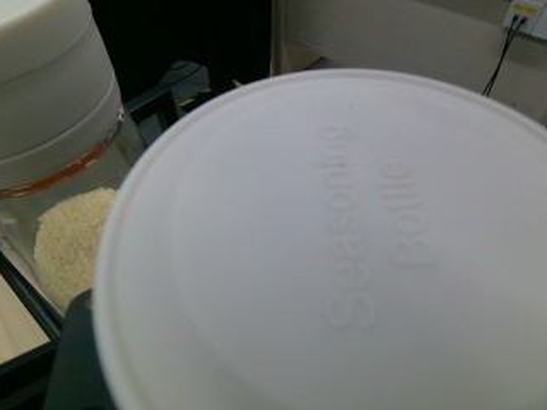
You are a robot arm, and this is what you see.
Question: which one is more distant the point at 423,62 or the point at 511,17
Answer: The point at 423,62.

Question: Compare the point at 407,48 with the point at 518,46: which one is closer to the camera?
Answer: The point at 518,46.

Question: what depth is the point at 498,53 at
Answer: 139 centimetres.

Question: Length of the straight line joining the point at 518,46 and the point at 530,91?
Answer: 19 centimetres.

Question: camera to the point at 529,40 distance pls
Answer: 133 centimetres.

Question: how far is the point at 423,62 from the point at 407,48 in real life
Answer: 9 centimetres.

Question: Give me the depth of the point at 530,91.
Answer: 143 centimetres.

